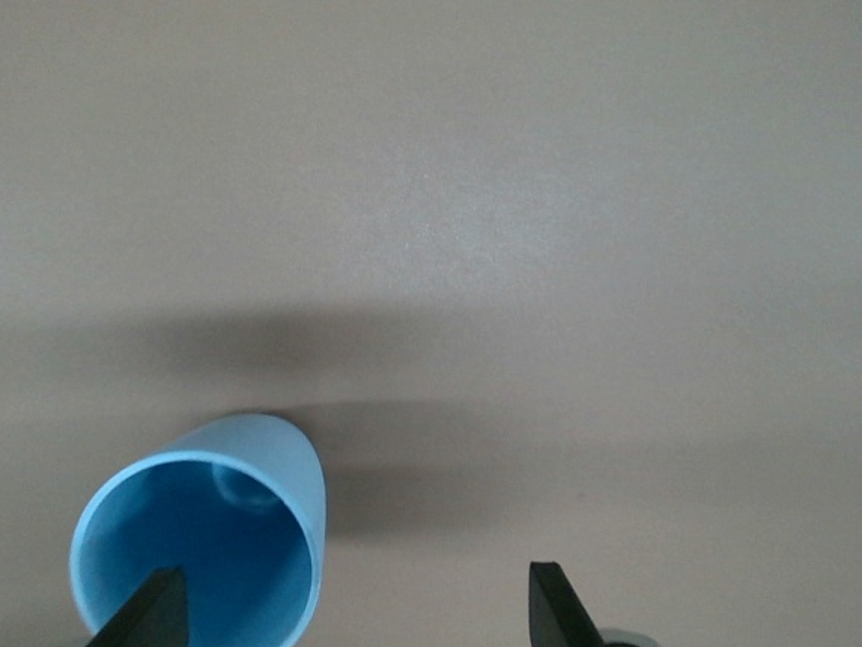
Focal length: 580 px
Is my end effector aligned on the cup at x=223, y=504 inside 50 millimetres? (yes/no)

no

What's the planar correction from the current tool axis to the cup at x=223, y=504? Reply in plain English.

To center the cup at x=223, y=504 on the tool axis, the gripper moves 7.1 centimetres to the left and 2.1 centimetres down.

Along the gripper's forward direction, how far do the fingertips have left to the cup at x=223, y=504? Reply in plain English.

In the pointing direction, the distance still to close between the jaws and the cup at x=223, y=504 is 11.4 centimetres.

